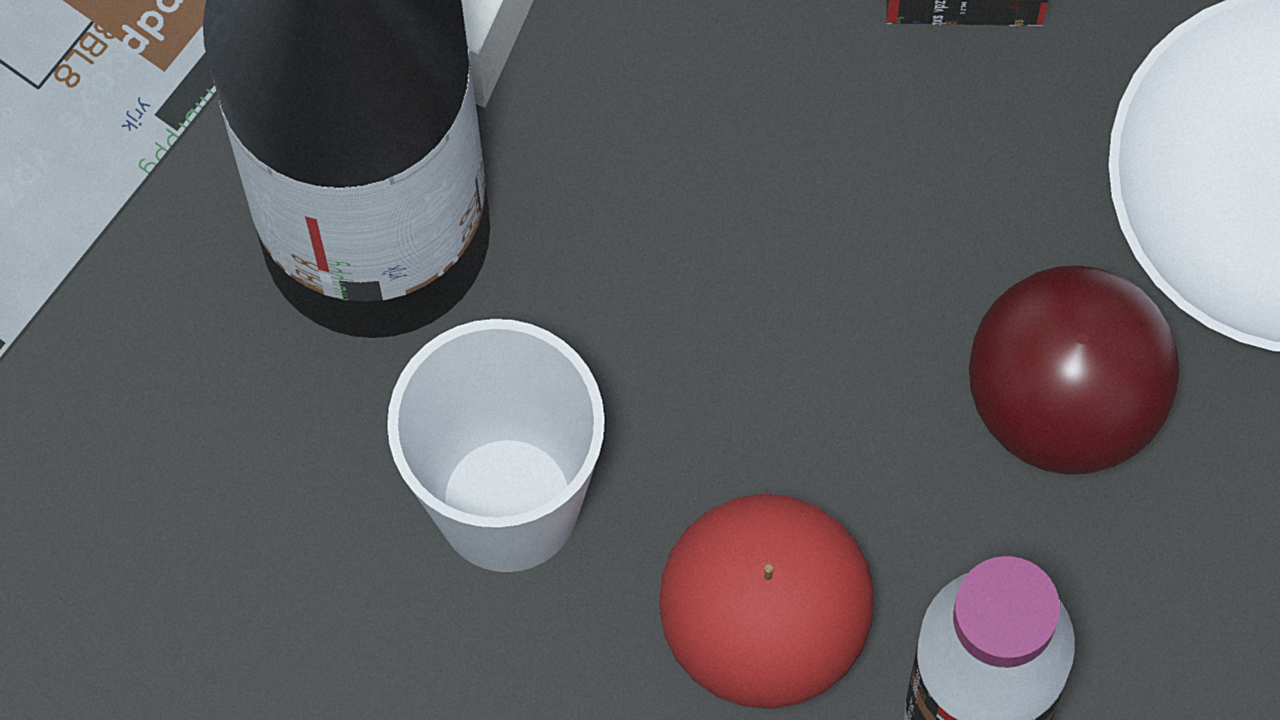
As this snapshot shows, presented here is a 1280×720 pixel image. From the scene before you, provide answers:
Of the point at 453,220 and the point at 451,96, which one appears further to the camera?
the point at 453,220

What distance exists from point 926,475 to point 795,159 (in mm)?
116

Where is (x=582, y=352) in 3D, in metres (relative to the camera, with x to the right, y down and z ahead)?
(-0.019, -0.002, 1.472)

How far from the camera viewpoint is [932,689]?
1.34 m

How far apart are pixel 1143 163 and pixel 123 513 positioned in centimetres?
35.2

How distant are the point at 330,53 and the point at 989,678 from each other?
0.27m

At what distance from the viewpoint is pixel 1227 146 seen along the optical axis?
1.49 m

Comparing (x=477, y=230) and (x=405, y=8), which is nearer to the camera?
(x=405, y=8)

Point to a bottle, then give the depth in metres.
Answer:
(992,647), 1.292 metres

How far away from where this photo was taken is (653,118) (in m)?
1.50

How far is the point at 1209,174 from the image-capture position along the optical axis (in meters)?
1.48

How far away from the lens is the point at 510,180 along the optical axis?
1.49 meters

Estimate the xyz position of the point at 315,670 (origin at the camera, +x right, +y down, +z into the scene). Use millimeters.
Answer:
(-104, 100, 1442)

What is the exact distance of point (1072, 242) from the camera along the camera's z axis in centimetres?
148.2

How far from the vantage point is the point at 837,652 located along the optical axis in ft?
4.57

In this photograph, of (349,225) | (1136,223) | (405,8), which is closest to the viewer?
(405,8)

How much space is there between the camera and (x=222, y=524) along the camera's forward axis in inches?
57.35

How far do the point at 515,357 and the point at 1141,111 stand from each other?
0.23 metres
